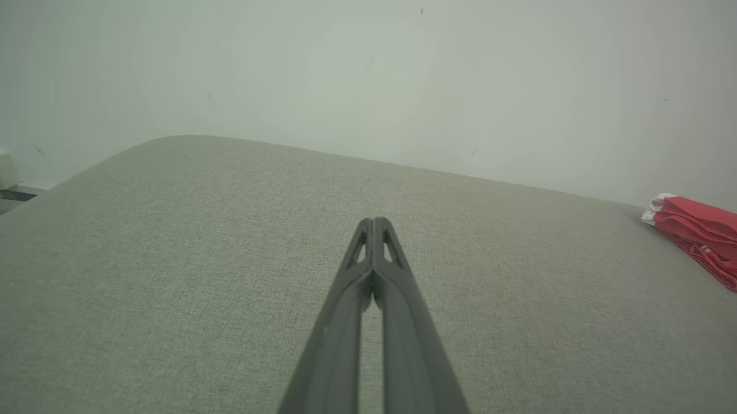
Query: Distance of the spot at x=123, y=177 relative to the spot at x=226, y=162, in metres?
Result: 0.117
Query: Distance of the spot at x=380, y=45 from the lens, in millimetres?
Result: 541
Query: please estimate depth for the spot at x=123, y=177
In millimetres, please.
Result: 322
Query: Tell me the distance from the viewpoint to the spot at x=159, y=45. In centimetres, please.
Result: 54.1
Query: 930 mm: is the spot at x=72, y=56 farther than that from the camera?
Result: No
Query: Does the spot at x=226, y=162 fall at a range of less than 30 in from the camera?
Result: Yes
